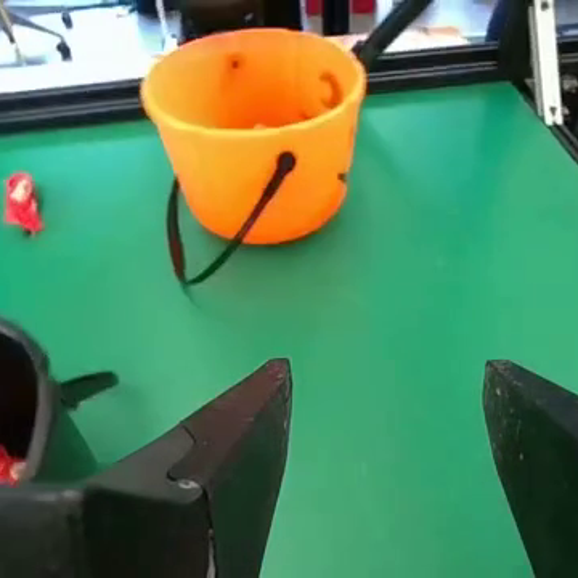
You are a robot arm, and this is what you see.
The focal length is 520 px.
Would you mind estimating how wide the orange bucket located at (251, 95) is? 0.149 m
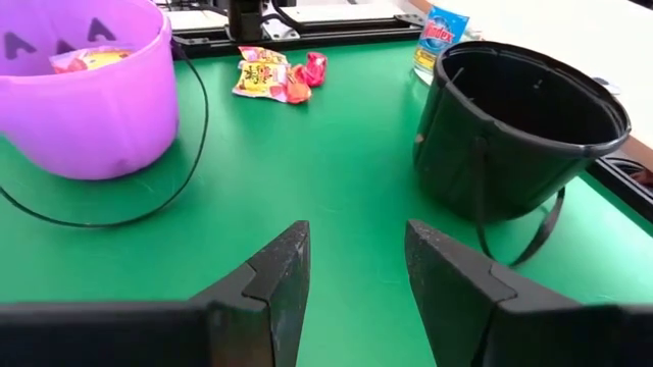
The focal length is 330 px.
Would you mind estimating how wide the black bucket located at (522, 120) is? 0.142 m
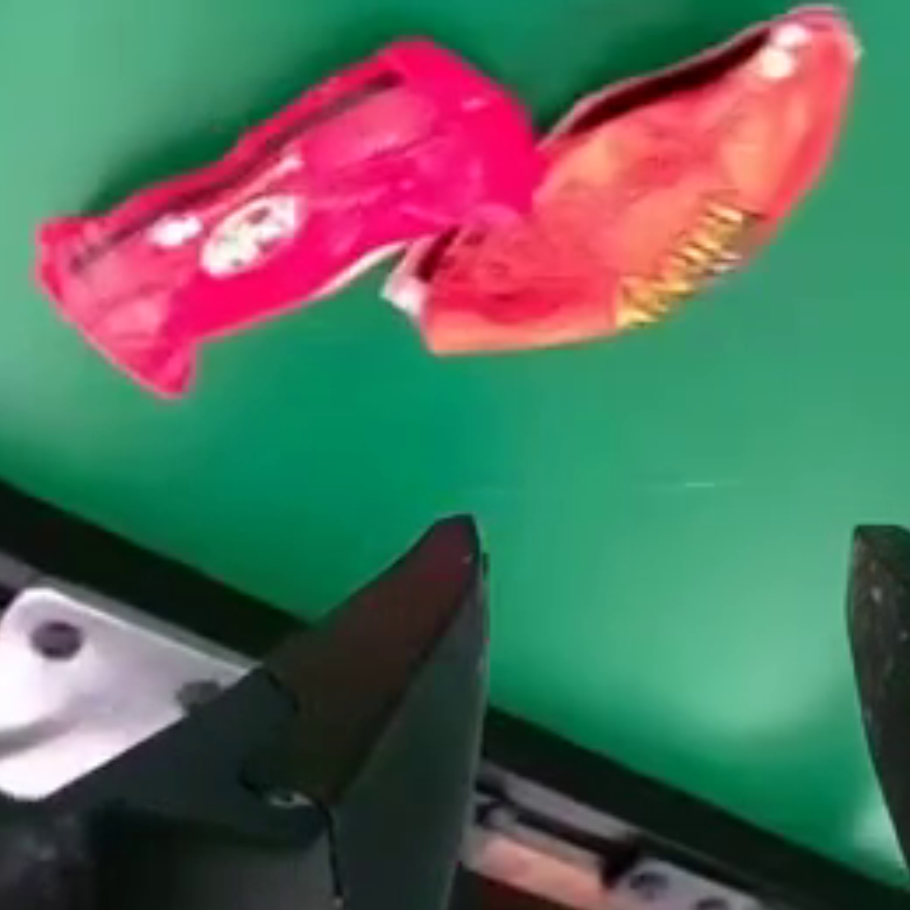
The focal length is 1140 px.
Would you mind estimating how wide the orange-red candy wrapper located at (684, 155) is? 0.035 m
